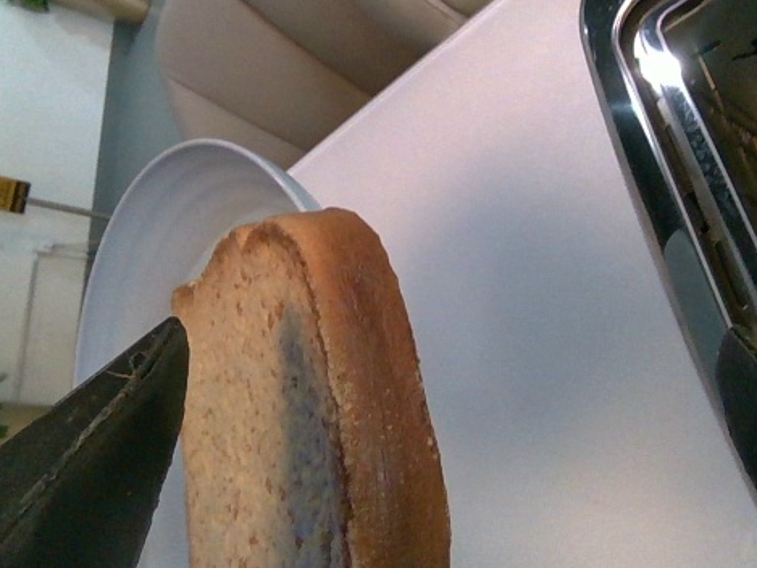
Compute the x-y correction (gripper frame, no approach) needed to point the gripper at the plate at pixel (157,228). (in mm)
102mm left, then 65mm down
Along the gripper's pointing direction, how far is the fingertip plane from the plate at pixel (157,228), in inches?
5.3in
